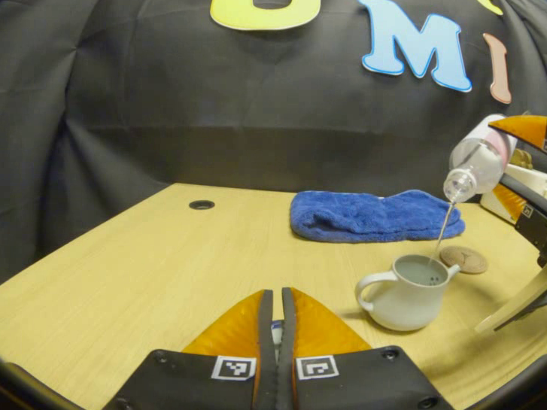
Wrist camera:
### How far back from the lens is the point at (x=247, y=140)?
Around 23.3 in.

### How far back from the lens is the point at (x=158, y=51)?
Around 18.5 in.

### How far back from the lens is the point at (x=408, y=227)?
Around 15.6 in.

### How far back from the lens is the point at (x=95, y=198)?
Around 24.9 in.

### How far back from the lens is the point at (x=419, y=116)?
Around 21.4 in.

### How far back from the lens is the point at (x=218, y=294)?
Around 10.0 in.

